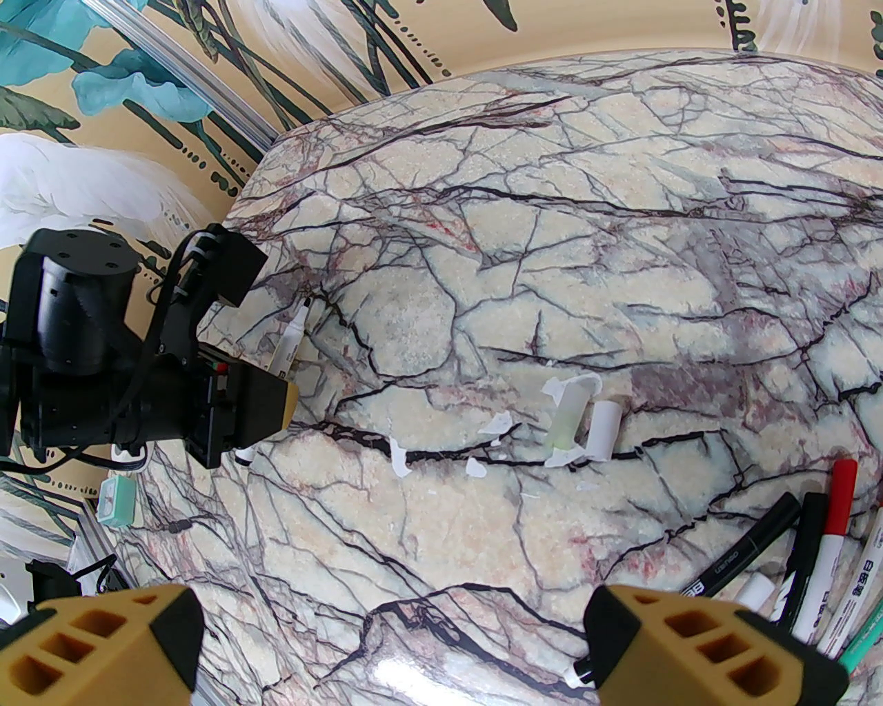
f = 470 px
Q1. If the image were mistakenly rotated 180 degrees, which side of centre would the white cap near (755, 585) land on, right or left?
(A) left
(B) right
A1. A

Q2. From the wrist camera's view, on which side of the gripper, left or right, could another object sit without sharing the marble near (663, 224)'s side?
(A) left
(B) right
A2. A

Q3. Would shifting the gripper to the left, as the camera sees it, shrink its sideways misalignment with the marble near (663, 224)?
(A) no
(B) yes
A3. A

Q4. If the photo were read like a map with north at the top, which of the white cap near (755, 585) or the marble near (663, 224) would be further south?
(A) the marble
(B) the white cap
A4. B

